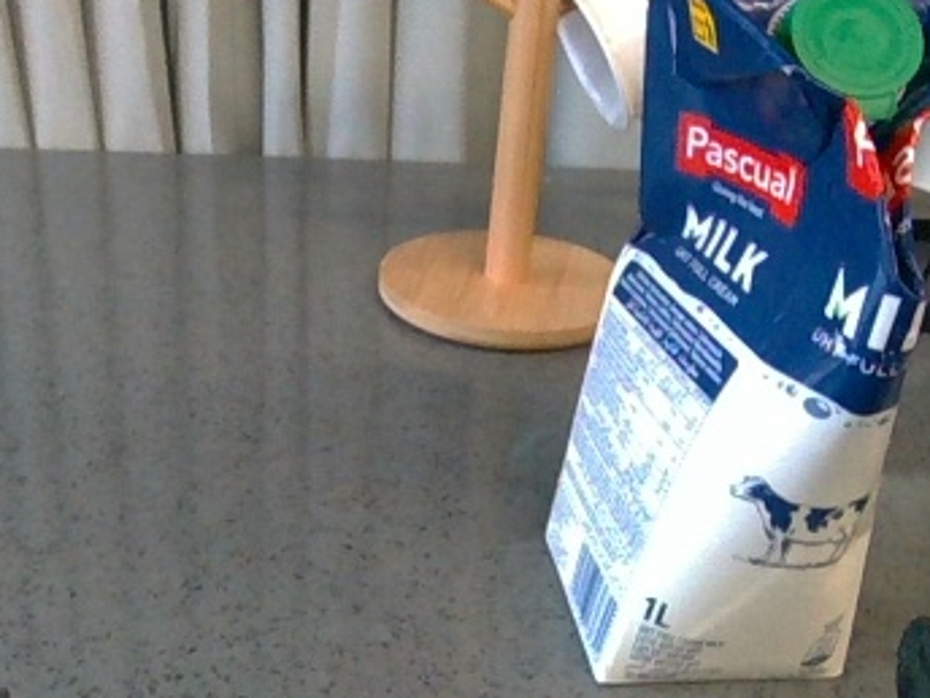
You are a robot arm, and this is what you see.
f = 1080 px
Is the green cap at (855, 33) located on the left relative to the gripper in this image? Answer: No
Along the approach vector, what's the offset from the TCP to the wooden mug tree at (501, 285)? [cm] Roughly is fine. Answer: Approximately 41 centimetres
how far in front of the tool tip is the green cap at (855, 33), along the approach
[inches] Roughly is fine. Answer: Approximately 6 inches
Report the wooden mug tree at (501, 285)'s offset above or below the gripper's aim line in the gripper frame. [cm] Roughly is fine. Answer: Down 14 centimetres
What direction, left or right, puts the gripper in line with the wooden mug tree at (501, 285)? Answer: Right
